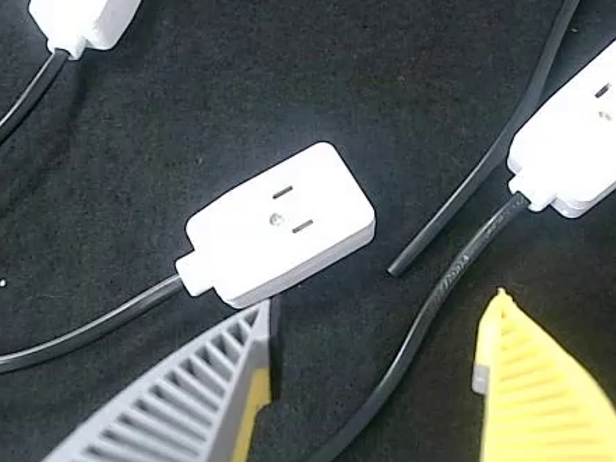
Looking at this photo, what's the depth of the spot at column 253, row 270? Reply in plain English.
Approximately 6.9 in.
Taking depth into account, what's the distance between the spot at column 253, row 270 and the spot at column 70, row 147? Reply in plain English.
~3.4 in
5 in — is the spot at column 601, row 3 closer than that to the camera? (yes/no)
No
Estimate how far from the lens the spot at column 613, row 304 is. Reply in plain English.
I'd estimate 7.1 in.
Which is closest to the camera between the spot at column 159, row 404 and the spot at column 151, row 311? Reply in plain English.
Looks like the spot at column 159, row 404.
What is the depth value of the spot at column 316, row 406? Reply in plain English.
Close to 7.1 in.
